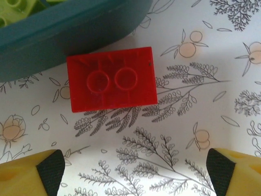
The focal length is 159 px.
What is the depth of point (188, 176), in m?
0.109
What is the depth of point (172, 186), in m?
0.109
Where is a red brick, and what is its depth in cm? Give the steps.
Pixel: (112, 79)
Endpoints: (69, 84), (154, 75)
Apparent size = sqrt((154 - 69)^2 + (84 - 75)^2) = 85 px
Actual size ≈ 4.8 cm
Depth = focal length * actual size / apparent size = 159 * 4.8 / 85 = 9.0 cm
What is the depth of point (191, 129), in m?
0.109
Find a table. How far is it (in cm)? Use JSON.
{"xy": [183, 135], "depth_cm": 10.9}
